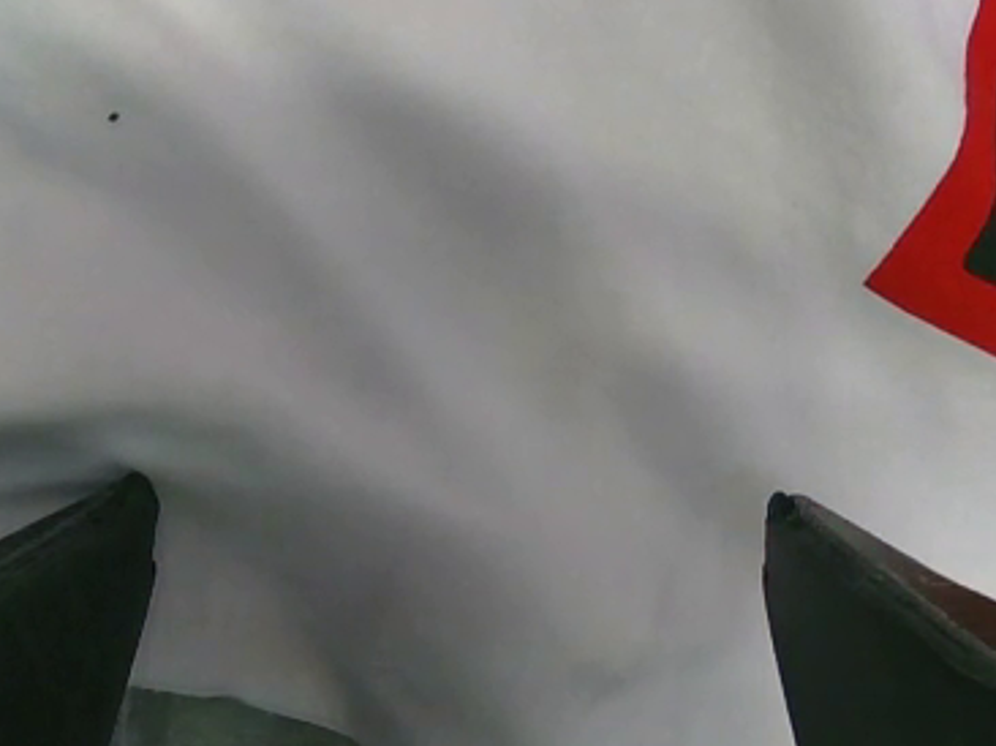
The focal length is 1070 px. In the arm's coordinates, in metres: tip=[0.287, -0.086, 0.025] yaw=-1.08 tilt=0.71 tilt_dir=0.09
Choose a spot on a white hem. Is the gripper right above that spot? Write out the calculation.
White hem: at (447, 543)
Where the gripper would land: (426, 477)
Gap right in the image: about 0.003 m
Gap up in the image: about -0.012 m
Image right, in the arm's axes = (cos(yaw), sin(yaw)) = (cos(-1.08), sin(-1.08)) = (0.471, -0.882)
Image up, in the arm's axes = (-sin(yaw), cos(yaw)) = (0.882, 0.471)
Move = gap right * image right + gap up * image up = 0.003 * (0.471, -0.882) + (-0.012) * (0.882, 0.471) = (-0.009, -0.008) m
Target = tip + move = (0.287, -0.086) + (-0.009, -0.008) = (0.278, -0.094) m
Distance to move = sqrt((-0.009)^2 + (-0.008)^2) = 0.012 m
Lined up (within 0.02 m)? 0.012 < 0.02, so yes
